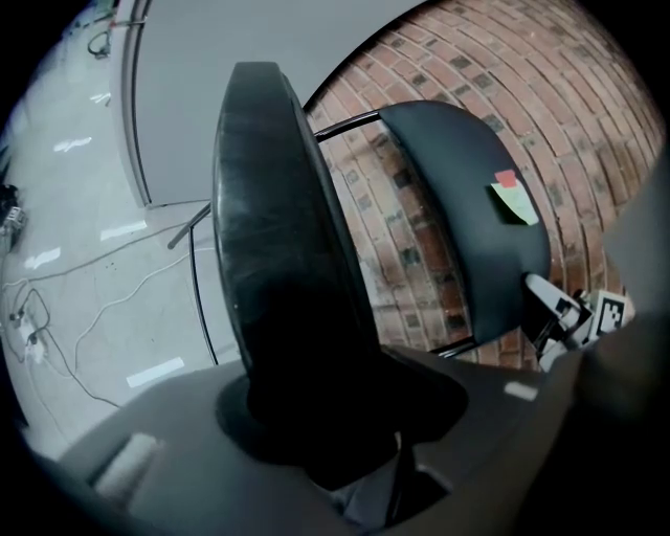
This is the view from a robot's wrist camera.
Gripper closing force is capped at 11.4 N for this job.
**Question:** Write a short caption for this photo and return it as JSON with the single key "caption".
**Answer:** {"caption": "Wrist camera view of a black chair in front of a brick wall"}

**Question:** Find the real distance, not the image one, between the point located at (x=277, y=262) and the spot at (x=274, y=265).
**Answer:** 2 mm

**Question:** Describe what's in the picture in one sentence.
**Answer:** A round fisheye view shows a black chair with metal tubing and small paper notes stuck on it, next to a brick wall, with cables on a pale floor to the left and a large dark shape in the foreground.

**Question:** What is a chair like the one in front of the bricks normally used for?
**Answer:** It is normally used for a person to sit on.

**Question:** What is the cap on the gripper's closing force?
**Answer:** 11.4 N

